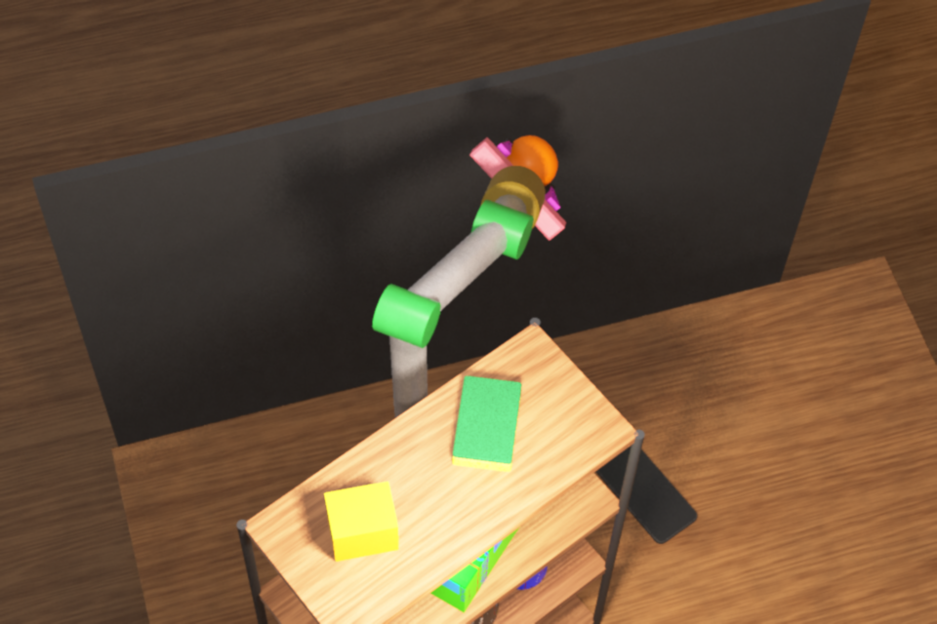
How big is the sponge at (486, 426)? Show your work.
Actual size ≈ 10.1 cm
Edge pixels: (481, 467), (492, 379)
Apparent size = √((492 - 481)² + (467 - 379)²) = 89 px
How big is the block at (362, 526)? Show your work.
Actual size ≈ 7.4 cm
Edge pixels: (356, 488), (368, 555)
Apparent size = √((368 - 356)² + (555 - 488)²) = 68 px
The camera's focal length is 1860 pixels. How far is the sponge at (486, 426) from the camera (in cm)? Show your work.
Depth = focal length × actual size / apparent size = 1860 × 10.1 / 89 = 211.1 cm
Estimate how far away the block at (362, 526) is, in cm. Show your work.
Depth = focal length × actual size / apparent size = 1860 × 7.4 / 68 = 202.4 cm
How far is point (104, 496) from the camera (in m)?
3.423
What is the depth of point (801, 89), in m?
2.832
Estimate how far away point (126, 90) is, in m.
3.887
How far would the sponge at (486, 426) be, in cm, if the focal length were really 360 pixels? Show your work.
Depth = focal length × actual size / apparent size = 360 × 10.1 / 89 = 40.9 cm
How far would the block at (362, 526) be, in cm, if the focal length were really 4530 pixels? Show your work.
Depth = focal length × actual size / apparent size = 4530 × 7.4 / 68 = 493.0 cm
